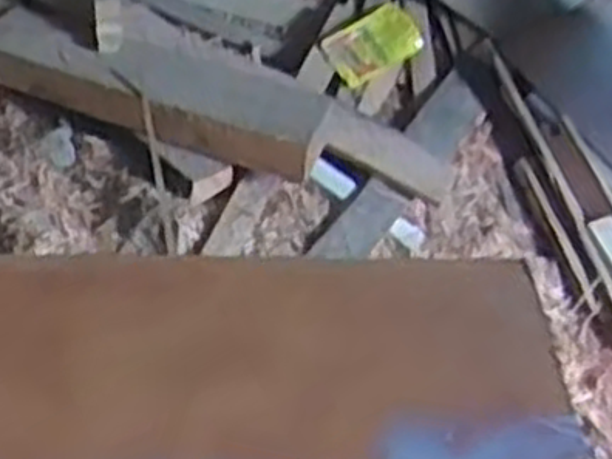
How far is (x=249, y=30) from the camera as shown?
192.4cm

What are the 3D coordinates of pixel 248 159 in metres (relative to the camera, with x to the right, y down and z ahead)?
(-0.084, -0.099, 1.558)

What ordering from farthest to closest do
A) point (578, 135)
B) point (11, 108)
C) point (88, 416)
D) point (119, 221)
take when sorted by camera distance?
point (578, 135) → point (11, 108) → point (119, 221) → point (88, 416)

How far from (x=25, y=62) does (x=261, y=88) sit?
1.192ft

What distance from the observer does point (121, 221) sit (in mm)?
1526

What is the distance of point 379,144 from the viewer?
5.700ft

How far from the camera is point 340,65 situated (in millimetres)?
1862

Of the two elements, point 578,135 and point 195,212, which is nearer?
point 195,212

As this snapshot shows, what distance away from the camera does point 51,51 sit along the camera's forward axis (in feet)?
5.370

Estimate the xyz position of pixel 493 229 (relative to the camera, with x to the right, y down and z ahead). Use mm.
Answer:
(295, 1, 1769)

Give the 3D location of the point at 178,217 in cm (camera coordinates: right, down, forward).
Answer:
(-18.1, -1.8, 152.4)

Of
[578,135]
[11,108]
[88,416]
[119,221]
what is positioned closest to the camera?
[88,416]

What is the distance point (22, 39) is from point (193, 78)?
0.890ft

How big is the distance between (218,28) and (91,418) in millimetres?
1285

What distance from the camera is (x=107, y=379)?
2.387 feet

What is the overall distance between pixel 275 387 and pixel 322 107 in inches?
37.88

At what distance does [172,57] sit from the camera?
1.726m

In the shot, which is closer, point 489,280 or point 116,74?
point 489,280

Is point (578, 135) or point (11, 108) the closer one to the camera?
point (11, 108)

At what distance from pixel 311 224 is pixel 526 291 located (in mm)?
793

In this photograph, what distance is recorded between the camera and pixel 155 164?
153.8 centimetres

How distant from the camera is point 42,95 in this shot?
1.636 meters

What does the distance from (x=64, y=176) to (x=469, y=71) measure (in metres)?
0.762
